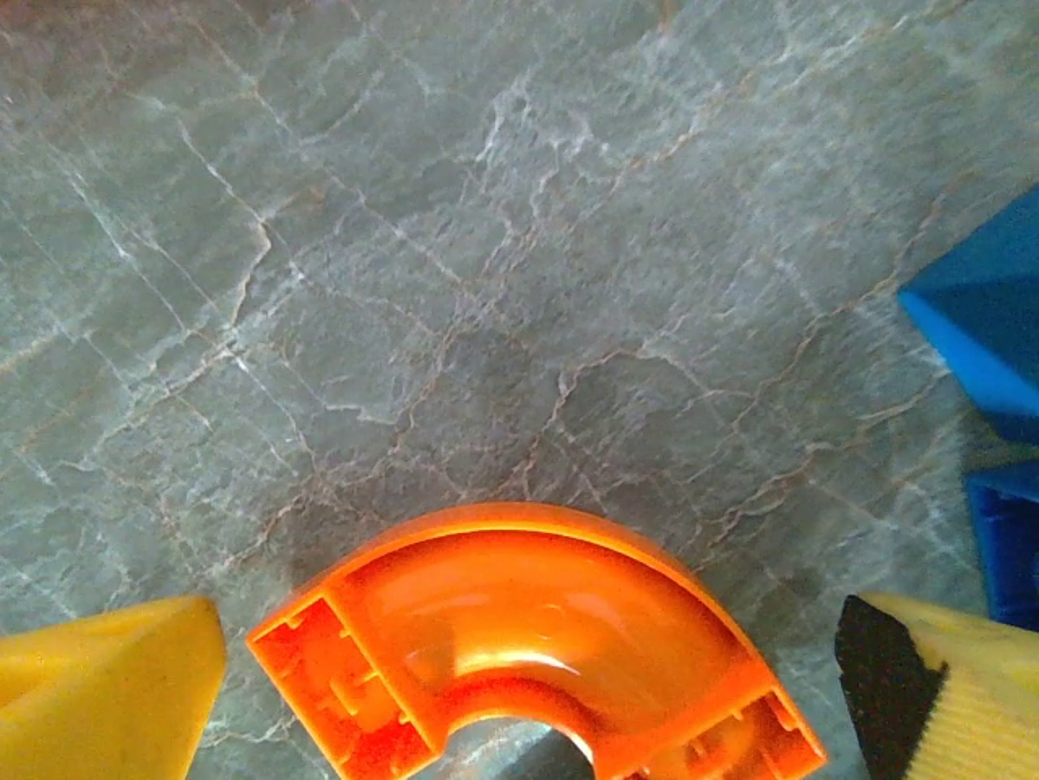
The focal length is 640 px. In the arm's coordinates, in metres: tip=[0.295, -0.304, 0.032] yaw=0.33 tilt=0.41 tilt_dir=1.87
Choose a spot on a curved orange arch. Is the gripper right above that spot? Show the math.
Curved orange arch: pixel (543, 613)
Where the gripper would land: (519, 612)
Error right in the image: about 0.003 m
Error up in the image: about -0.001 m
Image right, in the arm's axes = (cos(yaw), sin(yaw)) = (cos(0.33), sin(0.33)) = (0.946, 0.324)
Image up, in the arm's axes = (-sin(yaw), cos(yaw)) = (-0.324, 0.946)
Move = error right * image right + error up * image up = 0.003 * (0.946, 0.324) + (-0.001) * (-0.324, 0.946) = (0.003, 0.000) m
Target = tip + move = (0.295, -0.304) + (0.003, 0.000) = (0.298, -0.304) m
Length of the move = sqrt(0.003^2 + 0.000^2) = 0.003 m
Lined up (within 0.02 m)? 0.003 < 0.02, so yes
